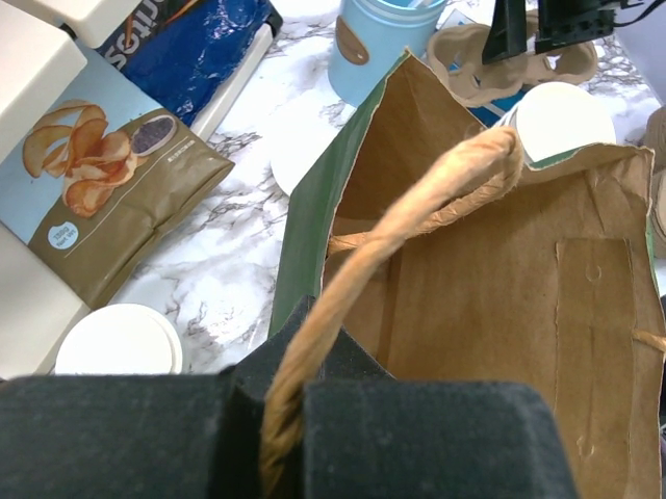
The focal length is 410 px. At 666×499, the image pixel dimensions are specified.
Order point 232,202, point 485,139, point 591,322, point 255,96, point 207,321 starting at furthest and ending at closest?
point 255,96
point 232,202
point 207,321
point 591,322
point 485,139

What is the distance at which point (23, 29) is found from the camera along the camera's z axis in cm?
22.5

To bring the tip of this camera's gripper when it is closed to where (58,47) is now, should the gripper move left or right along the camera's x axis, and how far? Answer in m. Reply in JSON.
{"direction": "left", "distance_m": 0.149}

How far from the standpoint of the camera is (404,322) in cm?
28.6

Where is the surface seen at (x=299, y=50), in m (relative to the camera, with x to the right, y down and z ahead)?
(-0.047, -0.263, 0.521)

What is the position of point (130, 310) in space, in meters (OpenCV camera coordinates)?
(-0.156, 0.043, 0.308)

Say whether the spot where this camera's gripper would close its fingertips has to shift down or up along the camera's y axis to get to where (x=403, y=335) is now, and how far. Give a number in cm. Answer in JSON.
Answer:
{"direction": "down", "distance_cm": 3.8}

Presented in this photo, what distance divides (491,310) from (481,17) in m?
0.53

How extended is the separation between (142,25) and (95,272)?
26.3 cm

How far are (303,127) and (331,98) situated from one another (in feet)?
0.18

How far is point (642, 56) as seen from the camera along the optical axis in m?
0.60

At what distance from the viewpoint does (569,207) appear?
183mm

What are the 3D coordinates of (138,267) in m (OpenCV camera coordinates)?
(-0.207, 0.014, 0.426)

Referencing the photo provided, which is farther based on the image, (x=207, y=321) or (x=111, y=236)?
(x=207, y=321)

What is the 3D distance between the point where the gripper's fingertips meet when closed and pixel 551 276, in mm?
121

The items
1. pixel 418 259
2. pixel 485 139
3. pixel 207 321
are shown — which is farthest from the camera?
pixel 207 321

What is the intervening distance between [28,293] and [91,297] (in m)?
0.06

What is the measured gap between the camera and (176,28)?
1.366 feet

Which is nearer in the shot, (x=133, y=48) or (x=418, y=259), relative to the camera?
(x=418, y=259)

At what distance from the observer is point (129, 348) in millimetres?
296

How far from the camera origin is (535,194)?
196 millimetres

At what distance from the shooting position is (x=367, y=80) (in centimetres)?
46.3

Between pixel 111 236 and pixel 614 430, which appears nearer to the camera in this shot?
pixel 614 430

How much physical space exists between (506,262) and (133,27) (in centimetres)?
44.4

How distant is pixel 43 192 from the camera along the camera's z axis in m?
0.39

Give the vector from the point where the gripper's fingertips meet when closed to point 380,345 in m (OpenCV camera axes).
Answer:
(0.040, 0.050, 0.158)

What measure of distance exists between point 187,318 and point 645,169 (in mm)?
393
